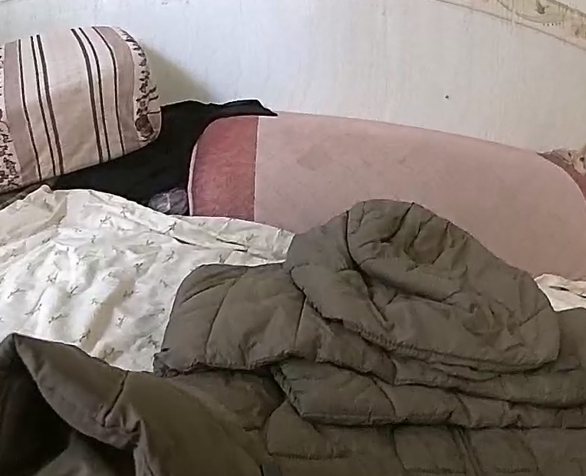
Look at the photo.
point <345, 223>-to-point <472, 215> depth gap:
9.7 inches
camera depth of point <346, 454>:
11.9 inches
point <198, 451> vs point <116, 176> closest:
point <198, 451>
